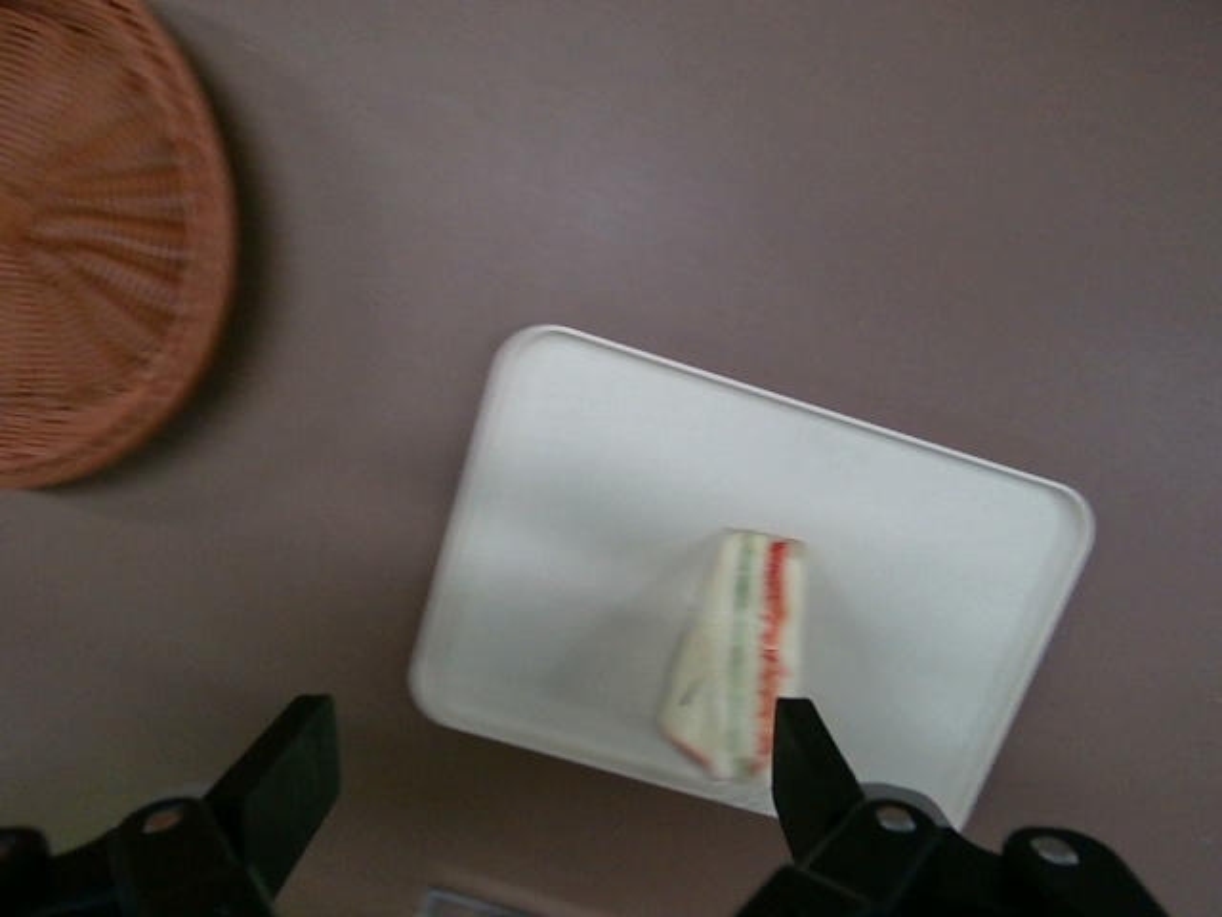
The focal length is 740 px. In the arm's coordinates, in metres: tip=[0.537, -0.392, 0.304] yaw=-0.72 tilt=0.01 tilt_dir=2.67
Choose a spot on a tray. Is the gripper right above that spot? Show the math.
Tray: at (573, 478)
Where the gripper would land: (599, 474)
Error right in the image ≈ -0.016 m
Error up in the image ≈ -0.002 m
Image right, in the arm's axes = (cos(yaw), sin(yaw)) = (cos(-0.72), sin(-0.72)) = (0.752, -0.659)
Image up, in the arm's axes = (-sin(yaw), cos(yaw)) = (0.659, 0.752)
Move = error right × image right + error up × image up = -0.016 × (0.752, -0.659) + (-0.002) × (0.659, 0.752) = (-0.013, 0.009) m
Goal = tip + move = (0.537, -0.392) + (-0.013, 0.009) = (0.524, -0.383) m
Length of the move = √((-0.013)² + 0.009²) = 0.016 m
Lined up (within 0.02 m)? 0.016 < 0.02, so yes
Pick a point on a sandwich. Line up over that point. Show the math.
Sandwich: at (741, 650)
Where the gripper would land: (599, 474)
Error right in the image ≈ 0.079 m
Error up in the image ≈ -0.090 m
Image right, in the arm's axes = (cos(yaw), sin(yaw)) = (cos(-0.72), sin(-0.72)) = (0.752, -0.659)
Image up, in the arm's axes = (-sin(yaw), cos(yaw)) = (0.659, 0.752)
Move = error right × image right + error up × image up = 0.079 × (0.752, -0.659) + (-0.090) × (0.659, 0.752) = (0.000, -0.120) m
Goal = tip + move = (0.537, -0.392) + (0.000, -0.120) = (0.537, -0.512) m
Length of the move = √(0.000² + (-0.120)²) = 0.120 m
Lined up before moving (within 0.02 m)? 0.120 ≥ 0.02, so no
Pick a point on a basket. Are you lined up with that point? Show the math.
Basket: at (96, 230)
Where the gripper would land: (599, 474)
Error right in the image ≈ -0.279 m
Error up in the image ≈ 0.144 m
Image right, in the arm's axes = (cos(yaw), sin(yaw)) = (cos(-0.72), sin(-0.72)) = (0.752, -0.659)
Image up, in the arm's axes = (-sin(yaw), cos(yaw)) = (0.659, 0.752)
Move = error right × image right + error up × image up = -0.279 × (0.752, -0.659) + 0.144 × (0.659, 0.752) = (-0.115, 0.292) m
Goal = tip + move = (0.537, -0.392) + (-0.115, 0.292) = (0.422, -0.100) m
Length of the move = √((-0.115)² + 0.292²) = 0.314 m
Lined up (within 0.02 m)? 0.314 ≥ 0.02, so no
